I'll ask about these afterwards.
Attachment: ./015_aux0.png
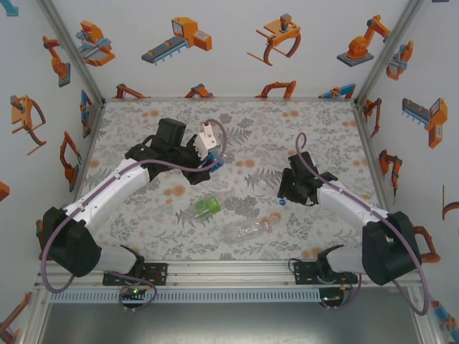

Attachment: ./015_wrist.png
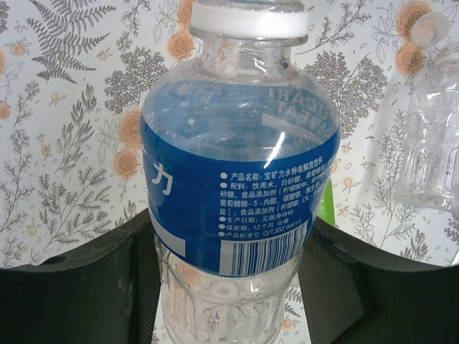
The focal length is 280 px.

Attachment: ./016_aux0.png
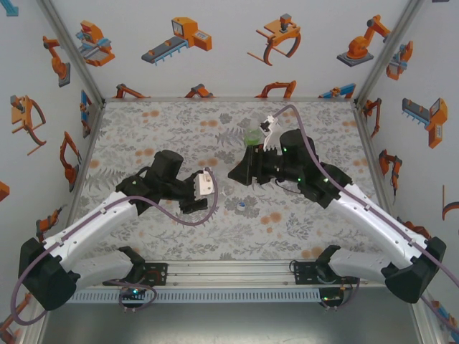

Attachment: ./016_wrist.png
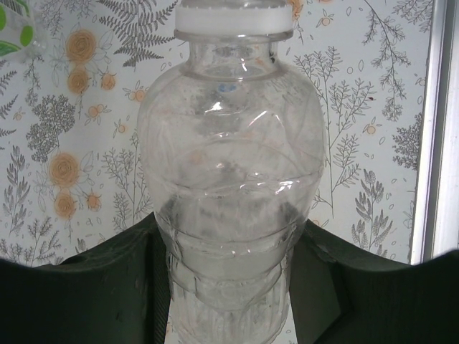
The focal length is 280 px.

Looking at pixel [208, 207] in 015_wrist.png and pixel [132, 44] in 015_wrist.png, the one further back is pixel [132, 44] in 015_wrist.png.
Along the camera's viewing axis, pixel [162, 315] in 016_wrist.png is 111 mm out.
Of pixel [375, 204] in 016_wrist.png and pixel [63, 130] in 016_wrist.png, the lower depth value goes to pixel [375, 204] in 016_wrist.png.
